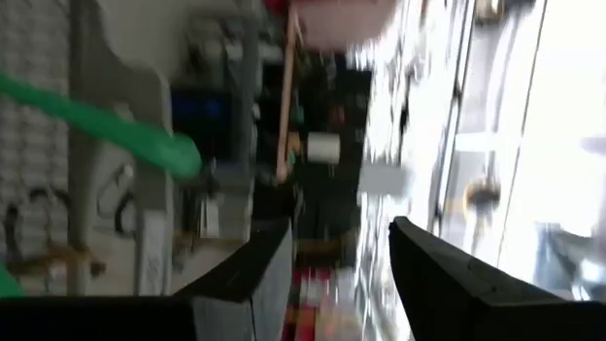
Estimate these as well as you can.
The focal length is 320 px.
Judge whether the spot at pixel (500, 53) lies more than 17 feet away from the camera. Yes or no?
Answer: No.
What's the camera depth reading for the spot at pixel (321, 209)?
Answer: 9.3 feet.
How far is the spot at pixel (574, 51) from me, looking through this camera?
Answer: 9.4 feet.
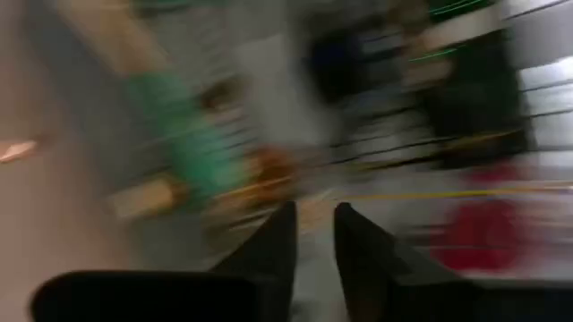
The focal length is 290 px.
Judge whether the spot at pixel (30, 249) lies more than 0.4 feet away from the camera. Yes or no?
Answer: Yes.
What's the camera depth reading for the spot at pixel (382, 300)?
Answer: 0.2 feet.
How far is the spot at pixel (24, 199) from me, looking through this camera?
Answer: 0.8 feet.
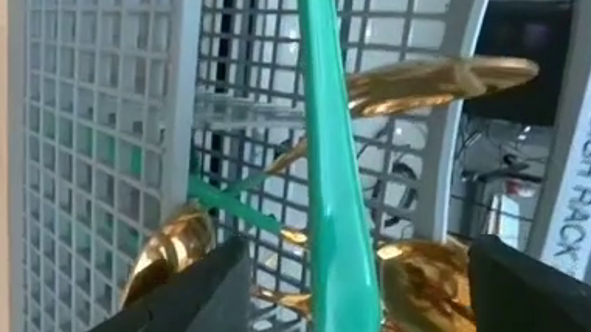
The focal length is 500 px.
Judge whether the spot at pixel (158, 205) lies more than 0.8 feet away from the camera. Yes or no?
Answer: No.
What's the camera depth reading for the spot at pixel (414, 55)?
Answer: 0.5 feet.
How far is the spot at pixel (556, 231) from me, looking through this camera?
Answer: 0.4 feet.
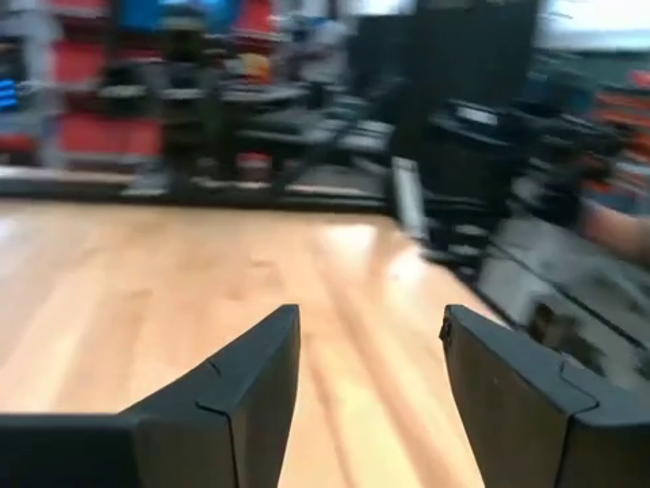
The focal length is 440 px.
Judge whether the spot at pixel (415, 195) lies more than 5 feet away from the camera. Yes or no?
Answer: No.
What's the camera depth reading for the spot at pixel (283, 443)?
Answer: 0.3 feet.
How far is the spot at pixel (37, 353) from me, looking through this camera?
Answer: 1.2 feet.
